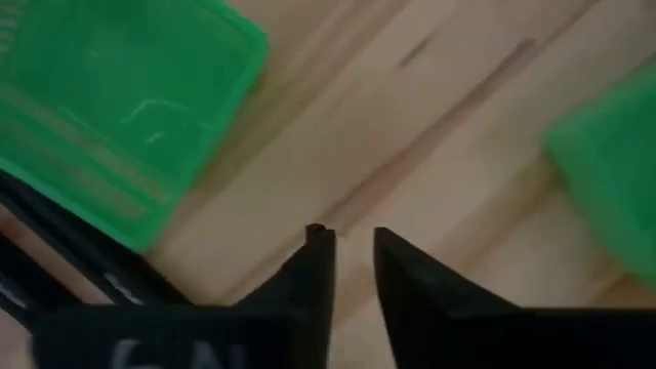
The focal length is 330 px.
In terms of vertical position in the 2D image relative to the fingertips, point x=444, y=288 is further down.
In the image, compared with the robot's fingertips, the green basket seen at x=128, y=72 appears higher.
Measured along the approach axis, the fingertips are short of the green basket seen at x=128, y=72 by 99 millimetres.
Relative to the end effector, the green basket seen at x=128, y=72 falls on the left.
